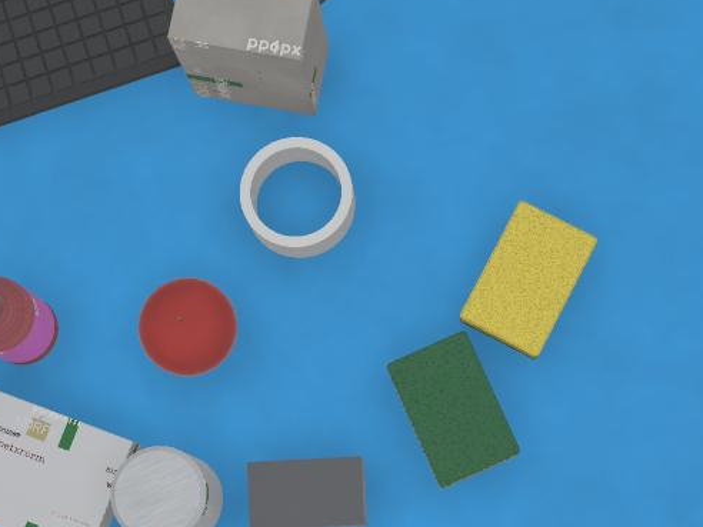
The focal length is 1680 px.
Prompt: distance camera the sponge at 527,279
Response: 1.40 meters

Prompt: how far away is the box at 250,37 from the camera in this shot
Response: 1.30 meters

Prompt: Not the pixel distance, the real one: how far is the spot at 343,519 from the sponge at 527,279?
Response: 0.25 meters

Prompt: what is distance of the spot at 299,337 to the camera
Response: 1.42 meters

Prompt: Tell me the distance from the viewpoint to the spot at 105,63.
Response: 1.46 meters

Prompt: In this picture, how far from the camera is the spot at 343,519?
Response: 1.34 meters

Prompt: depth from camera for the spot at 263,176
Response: 1.44 meters

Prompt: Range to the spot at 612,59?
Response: 1.45 meters

